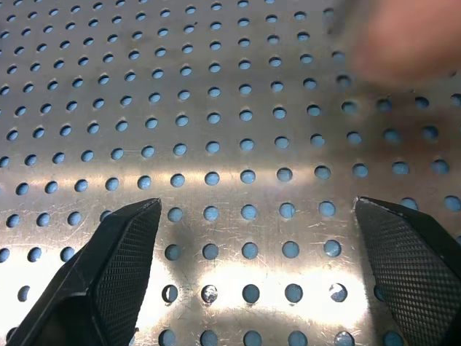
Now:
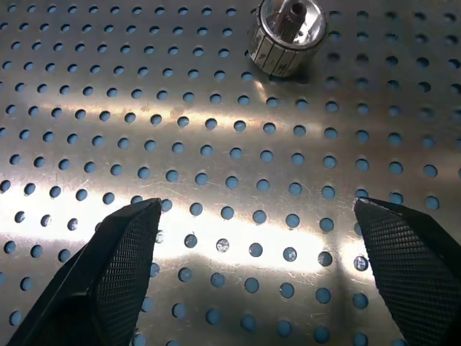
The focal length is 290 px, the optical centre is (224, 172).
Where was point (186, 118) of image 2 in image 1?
hidden
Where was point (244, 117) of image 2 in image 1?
hidden
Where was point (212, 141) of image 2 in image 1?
hidden
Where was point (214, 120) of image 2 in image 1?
hidden
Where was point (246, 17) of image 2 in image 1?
hidden
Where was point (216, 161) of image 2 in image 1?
hidden
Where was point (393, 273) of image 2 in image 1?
on the gripper
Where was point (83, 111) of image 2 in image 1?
out of view
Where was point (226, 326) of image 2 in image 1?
out of view
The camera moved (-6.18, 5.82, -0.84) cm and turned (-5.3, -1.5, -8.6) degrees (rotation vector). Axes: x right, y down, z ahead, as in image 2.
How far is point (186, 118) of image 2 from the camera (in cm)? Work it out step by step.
Same point in image 1: hidden, so can't triangulate
Estimated depth: about 17.6 cm
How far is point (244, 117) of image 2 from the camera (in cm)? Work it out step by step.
Same point in image 1: hidden, so can't triangulate
Estimated depth: about 17.3 cm
